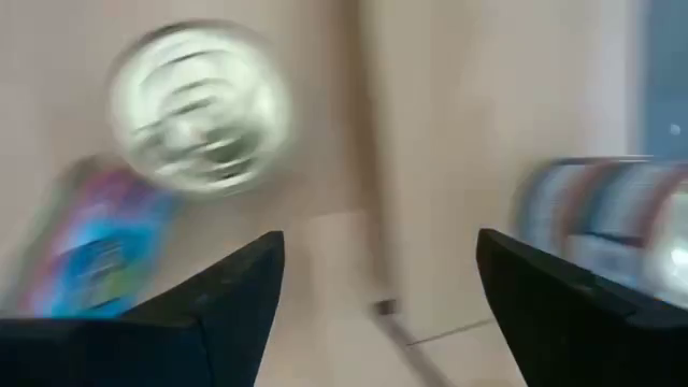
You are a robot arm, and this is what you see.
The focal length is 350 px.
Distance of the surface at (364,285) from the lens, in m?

about 0.256 m

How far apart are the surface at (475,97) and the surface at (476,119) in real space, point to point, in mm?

about 14 mm

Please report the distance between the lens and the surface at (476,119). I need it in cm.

about 21.8 cm

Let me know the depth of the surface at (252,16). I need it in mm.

about 214 mm

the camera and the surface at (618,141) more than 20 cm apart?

yep

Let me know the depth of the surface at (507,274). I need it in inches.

about 3.5 in

